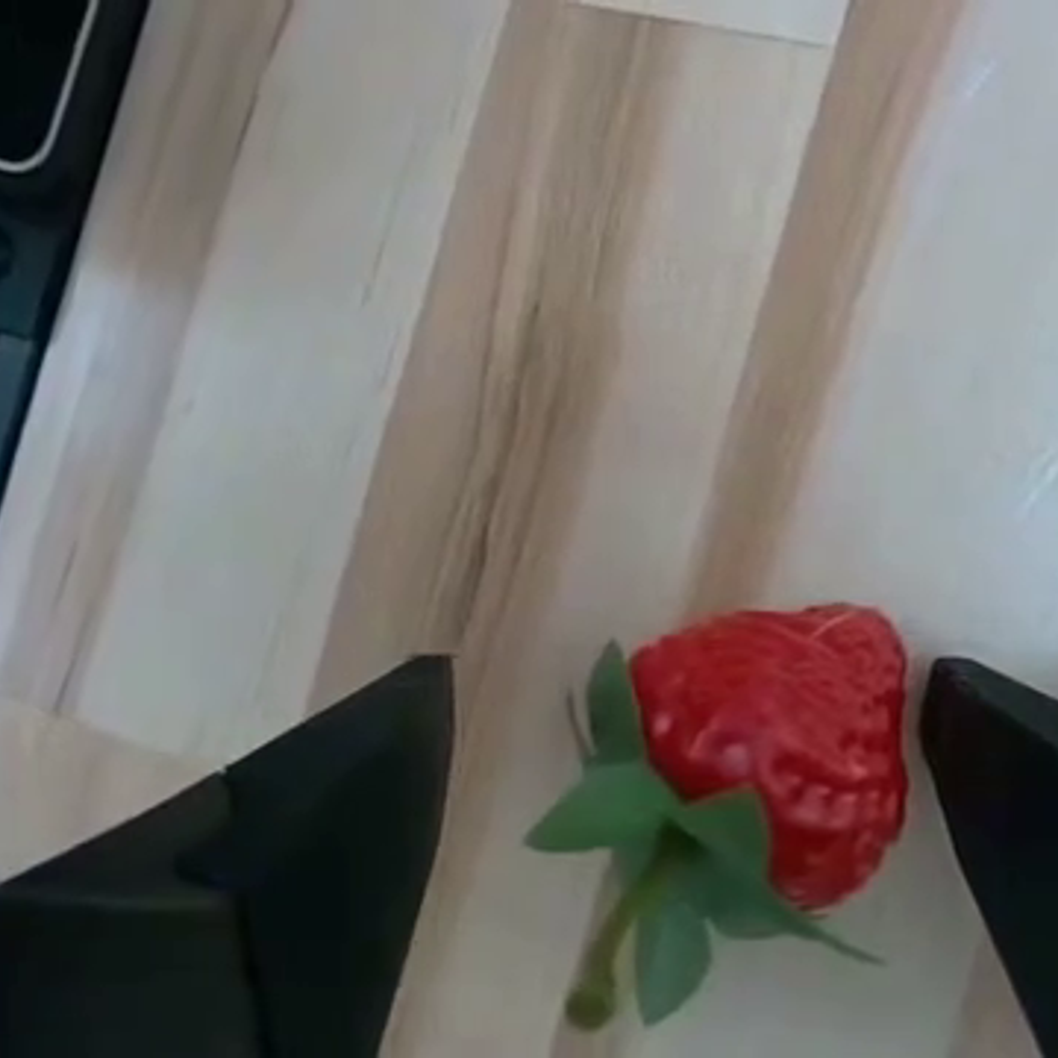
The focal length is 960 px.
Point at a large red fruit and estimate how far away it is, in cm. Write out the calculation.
Location: (768, 689)
Opposite edges: (650, 758), (903, 758)
Span in pixels = 903 - 650 = 253 px
Actual span ≈ 2.6 cm
Depth = focal length * actual span / span in pixels = 960 * 2.6 / 253 = 9.9 cm
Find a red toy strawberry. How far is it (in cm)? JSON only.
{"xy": [736, 794], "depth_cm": 9.2}
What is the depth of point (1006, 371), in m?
0.109
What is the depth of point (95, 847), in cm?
6.3
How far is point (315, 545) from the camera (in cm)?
12.4
